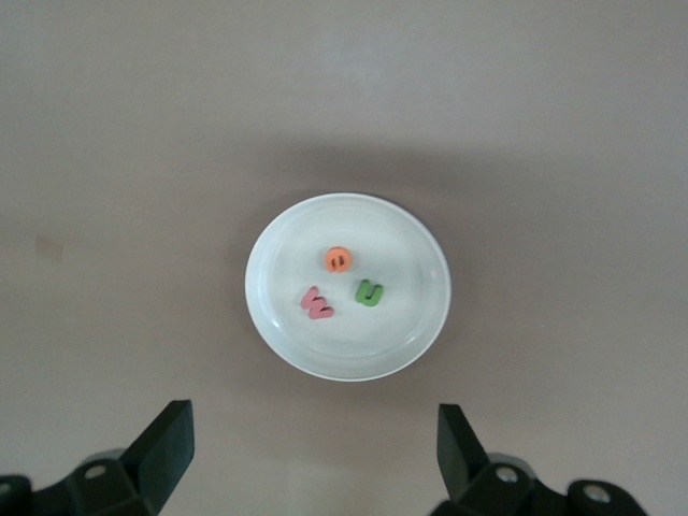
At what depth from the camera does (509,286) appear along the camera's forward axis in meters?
0.413

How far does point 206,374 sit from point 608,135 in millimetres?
474

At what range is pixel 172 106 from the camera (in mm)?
383

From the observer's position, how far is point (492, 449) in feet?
1.570

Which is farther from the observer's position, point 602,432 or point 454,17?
point 602,432

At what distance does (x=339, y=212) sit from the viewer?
0.396m

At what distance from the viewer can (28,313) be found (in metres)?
0.473

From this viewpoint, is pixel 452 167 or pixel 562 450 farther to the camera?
pixel 562 450

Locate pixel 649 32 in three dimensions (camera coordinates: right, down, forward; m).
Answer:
(0.243, -0.182, 0.331)

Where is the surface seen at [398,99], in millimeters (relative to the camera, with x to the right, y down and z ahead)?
(45, -141, 364)

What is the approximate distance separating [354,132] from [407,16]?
10.3 centimetres

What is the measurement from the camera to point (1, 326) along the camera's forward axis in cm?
48.3

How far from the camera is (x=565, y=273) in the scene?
0.404 m

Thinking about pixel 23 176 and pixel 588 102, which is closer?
pixel 588 102

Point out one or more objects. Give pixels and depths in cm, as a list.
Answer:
- plate (398, 324): 42.8 cm

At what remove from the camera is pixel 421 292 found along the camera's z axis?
41.3 centimetres

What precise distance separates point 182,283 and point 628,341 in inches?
18.43

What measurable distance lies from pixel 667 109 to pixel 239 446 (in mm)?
563
